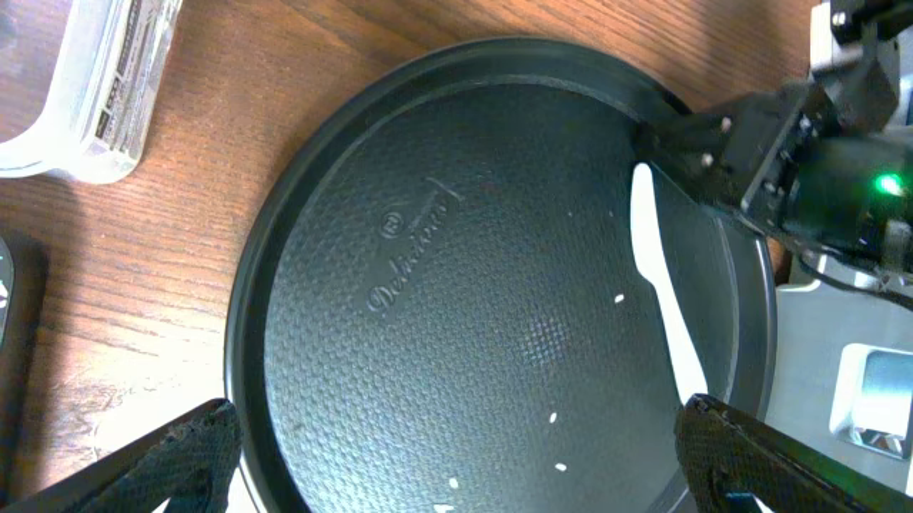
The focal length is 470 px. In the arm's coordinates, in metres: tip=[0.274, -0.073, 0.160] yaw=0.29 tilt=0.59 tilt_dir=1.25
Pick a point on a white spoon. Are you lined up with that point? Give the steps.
White spoon: at (645, 221)
Spot straight below the gripper: (350, 325)
Gap right in the picture ≈ 0.193 m
Gap up in the picture ≈ 0.062 m
Picture right, in the arm's axes = (cos(yaw), sin(yaw)) = (cos(0.29), sin(0.29)) = (0.958, 0.286)
Picture up, in the arm's axes = (-sin(yaw), cos(yaw)) = (-0.286, 0.958)
Move = gap right × picture right + gap up × picture up = 0.193 × (0.958, 0.286) + 0.062 × (-0.286, 0.958) = (0.167, 0.115) m
Goal = tip + move = (0.274, -0.073) + (0.167, 0.115) = (0.441, 0.042) m
Length of the move = √(0.167² + 0.115²) = 0.203 m
Lined up (within 0.02 m)? 0.203 ≥ 0.02, so no
